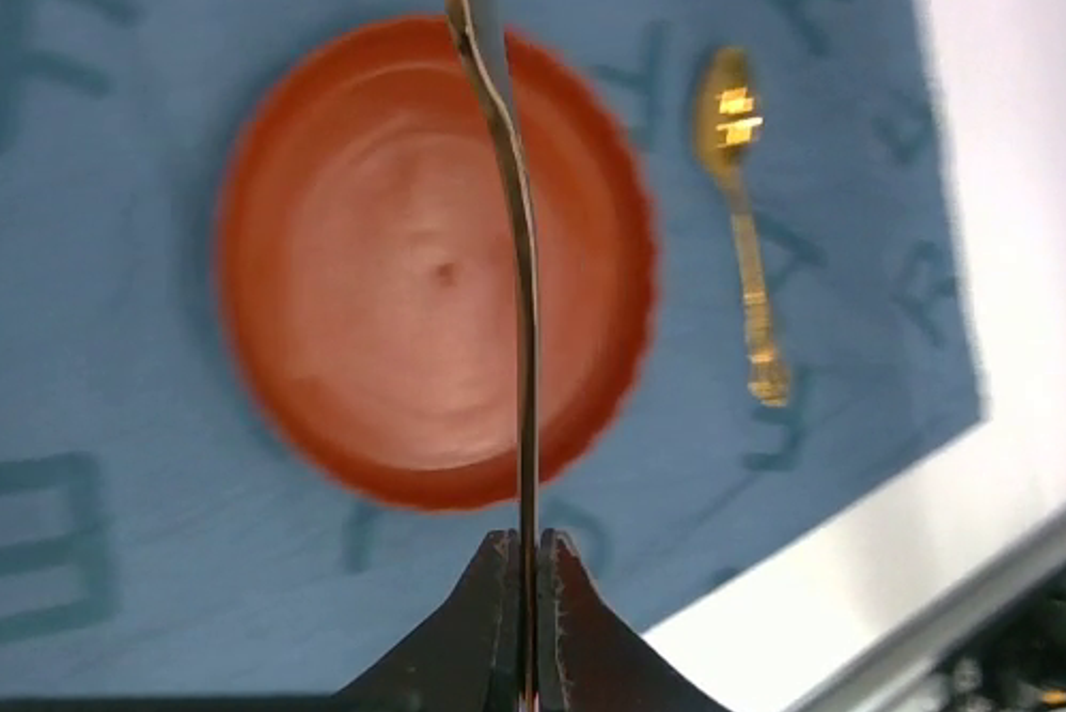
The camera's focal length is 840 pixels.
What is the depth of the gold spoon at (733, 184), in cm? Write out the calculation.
Actual span: about 15.9 cm
Edge pixels: (719, 50), (757, 399)
Span in pixels = sqrt((757 - 719)^2 + (399 - 50)^2) = 351 px
Distance from the camera = focal length * actual span / span in pixels = 840 * 15.9 / 351 = 38.1 cm
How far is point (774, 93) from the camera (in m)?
0.386
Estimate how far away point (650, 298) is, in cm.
34.6
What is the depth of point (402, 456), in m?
0.316
